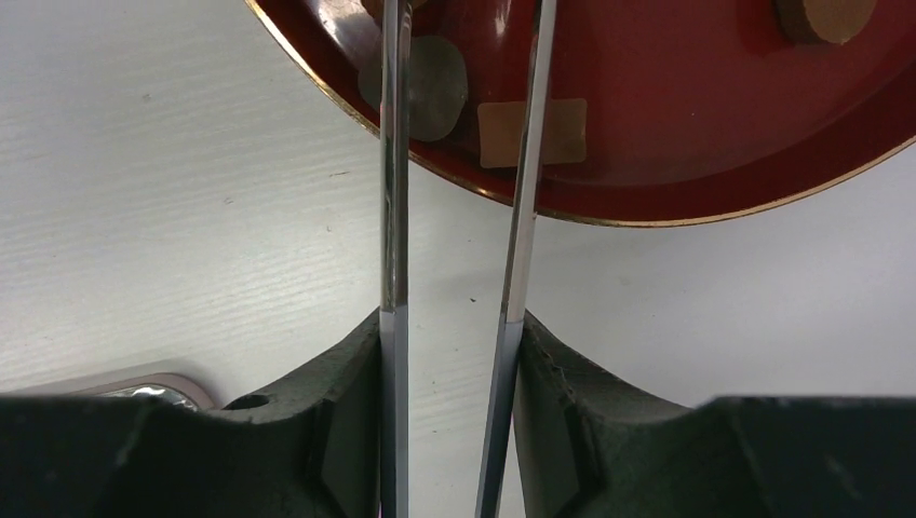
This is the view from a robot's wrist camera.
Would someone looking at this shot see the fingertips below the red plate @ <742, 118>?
Yes.
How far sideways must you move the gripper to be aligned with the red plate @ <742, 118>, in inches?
Just about 4.3in right.
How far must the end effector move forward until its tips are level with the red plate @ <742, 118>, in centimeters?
I'd say 7.0cm.
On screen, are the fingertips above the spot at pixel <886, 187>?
No.
